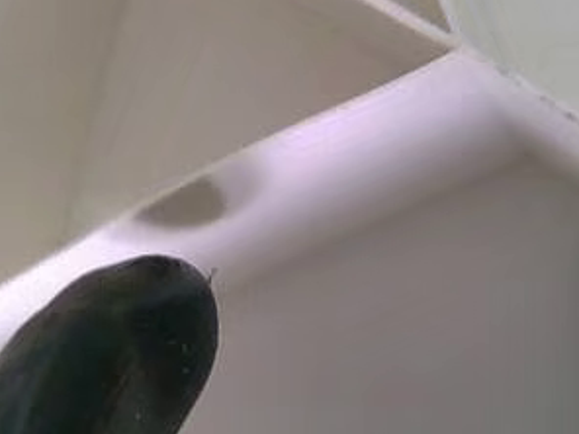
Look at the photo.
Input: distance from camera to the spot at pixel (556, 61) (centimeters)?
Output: 10.2 cm.
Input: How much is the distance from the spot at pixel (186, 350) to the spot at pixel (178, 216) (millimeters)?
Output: 20 mm.
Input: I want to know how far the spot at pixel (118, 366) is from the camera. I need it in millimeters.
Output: 74 mm.
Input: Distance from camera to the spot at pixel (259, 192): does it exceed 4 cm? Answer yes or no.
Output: Yes.
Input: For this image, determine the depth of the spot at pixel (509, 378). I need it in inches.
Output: 3.9 in.
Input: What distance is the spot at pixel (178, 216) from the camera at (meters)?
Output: 0.106 m.
